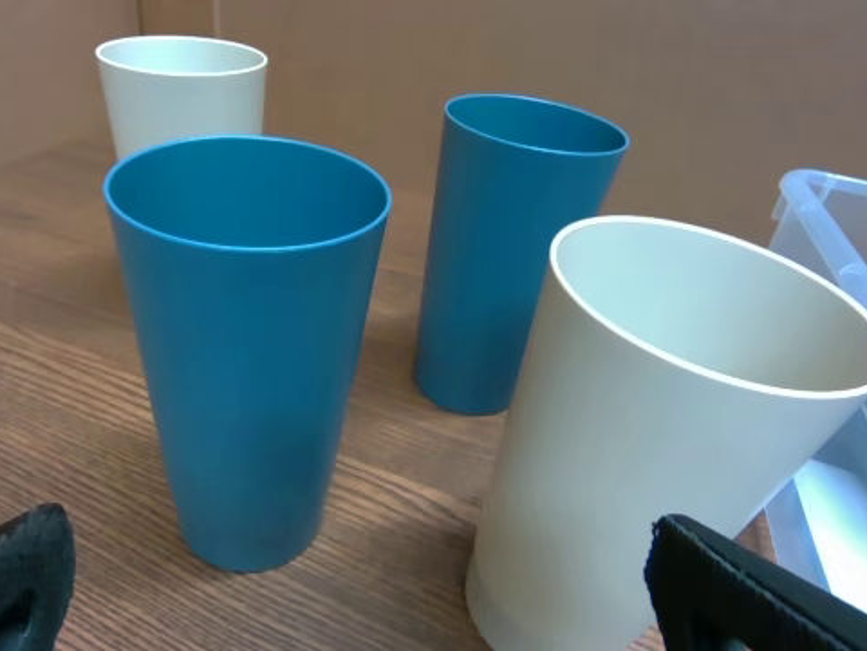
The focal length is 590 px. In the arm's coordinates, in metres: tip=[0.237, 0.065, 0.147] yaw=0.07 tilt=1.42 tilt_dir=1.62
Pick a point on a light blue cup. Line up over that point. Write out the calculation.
Light blue cup: at (250, 214)
Spot straight below the gripper: below the picture
Error right in the picture ~ -0.045 m
Error up in the picture ~ 0.161 m
Picture right, in the arm's axes = (cos(yaw), sin(yaw)) = (cos(0.07), sin(0.07)) = (0.998, 0.070)
Picture up, in the arm's axes = (-sin(yaw), cos(yaw)) = (-0.070, 0.998)
Move = error right * picture right + error up * picture up = -0.045 * (0.998, 0.070) + 0.161 * (-0.070, 0.998) = (-0.056, 0.158) m
Goal = tip + move = (0.237, 0.065) + (-0.056, 0.158) = (0.181, 0.223) m
Distance to move = sqrt((-0.056)**2 + 0.158**2) = 0.168 m
Lined up already (within 0.02 m)? 0.168 >= 0.02, so no
